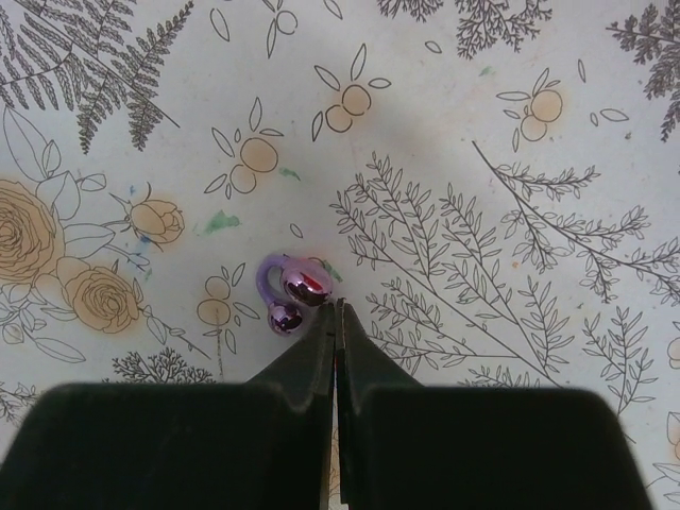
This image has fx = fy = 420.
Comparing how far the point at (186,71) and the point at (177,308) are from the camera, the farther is the point at (177,308).
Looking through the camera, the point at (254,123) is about 14cm away.
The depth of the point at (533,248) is 15cm.
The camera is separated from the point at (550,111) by 13cm.
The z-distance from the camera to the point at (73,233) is 15cm.
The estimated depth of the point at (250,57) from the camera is 13cm.
